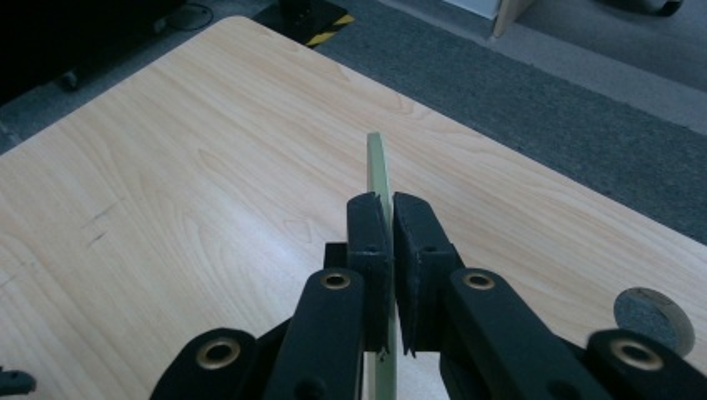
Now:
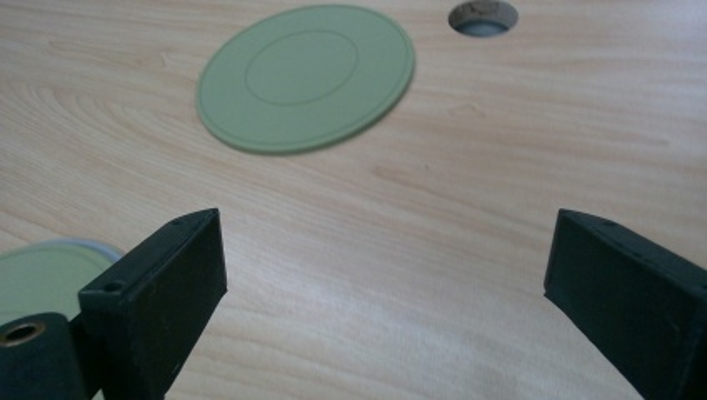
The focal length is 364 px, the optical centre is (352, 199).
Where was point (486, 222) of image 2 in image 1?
out of view
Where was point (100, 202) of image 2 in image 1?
out of view
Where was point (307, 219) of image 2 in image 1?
out of view
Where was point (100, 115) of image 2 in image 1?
[243, 289]
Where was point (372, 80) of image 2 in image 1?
hidden
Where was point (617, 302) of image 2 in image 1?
on the gripper
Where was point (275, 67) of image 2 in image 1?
hidden
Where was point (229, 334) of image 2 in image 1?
out of view
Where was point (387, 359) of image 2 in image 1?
out of view
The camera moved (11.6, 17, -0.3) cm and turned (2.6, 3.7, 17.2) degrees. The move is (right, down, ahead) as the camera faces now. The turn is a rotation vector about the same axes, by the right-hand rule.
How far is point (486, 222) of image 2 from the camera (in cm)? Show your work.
Match in image 1: out of view, so can't triangulate
Estimated depth ≈ 18.0 cm
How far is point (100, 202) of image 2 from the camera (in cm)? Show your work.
Match in image 1: out of view, so can't triangulate
Estimated depth ≈ 22.6 cm
